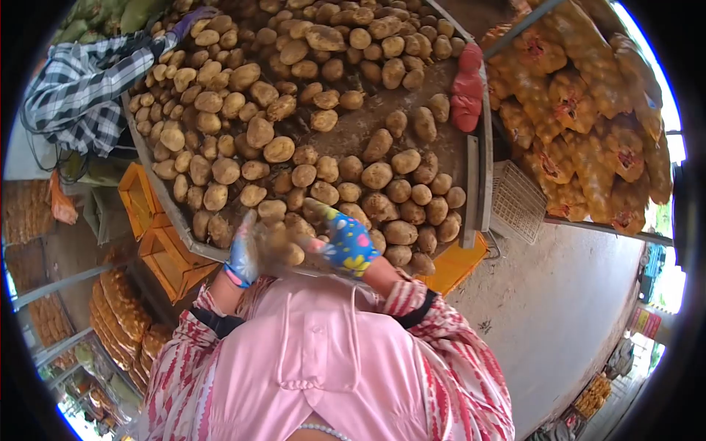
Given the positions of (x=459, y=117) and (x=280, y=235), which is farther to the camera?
(x=459, y=117)

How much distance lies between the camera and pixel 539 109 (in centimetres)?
81.8

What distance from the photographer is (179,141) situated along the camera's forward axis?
41.6 cm

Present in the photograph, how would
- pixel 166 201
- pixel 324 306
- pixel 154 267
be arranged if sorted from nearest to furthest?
1. pixel 324 306
2. pixel 166 201
3. pixel 154 267

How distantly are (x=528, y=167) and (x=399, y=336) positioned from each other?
5.509 feet

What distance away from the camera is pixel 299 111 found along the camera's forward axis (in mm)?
499

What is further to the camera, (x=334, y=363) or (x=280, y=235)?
(x=280, y=235)

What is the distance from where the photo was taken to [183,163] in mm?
434

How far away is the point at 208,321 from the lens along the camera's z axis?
11.88 inches

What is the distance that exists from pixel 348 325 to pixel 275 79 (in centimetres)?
55.5

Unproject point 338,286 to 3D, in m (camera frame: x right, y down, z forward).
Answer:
(-0.014, 0.124, 0.386)

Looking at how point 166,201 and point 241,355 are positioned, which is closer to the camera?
point 241,355

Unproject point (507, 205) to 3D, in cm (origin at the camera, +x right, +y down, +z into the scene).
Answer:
(96.5, -6.2, 109.8)

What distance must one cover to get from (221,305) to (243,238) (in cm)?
13.4

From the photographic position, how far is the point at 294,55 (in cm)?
41.2

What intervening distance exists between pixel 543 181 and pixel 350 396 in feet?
5.813

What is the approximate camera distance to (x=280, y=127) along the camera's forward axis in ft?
1.649

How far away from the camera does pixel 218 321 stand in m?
0.311

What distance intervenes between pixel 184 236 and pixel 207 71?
420 millimetres

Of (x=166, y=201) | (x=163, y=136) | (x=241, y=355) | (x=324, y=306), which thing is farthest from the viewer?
(x=166, y=201)

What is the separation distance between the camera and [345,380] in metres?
0.181

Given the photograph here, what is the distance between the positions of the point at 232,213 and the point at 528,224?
1.639m

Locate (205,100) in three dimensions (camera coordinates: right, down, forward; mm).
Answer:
(-322, -265, 393)
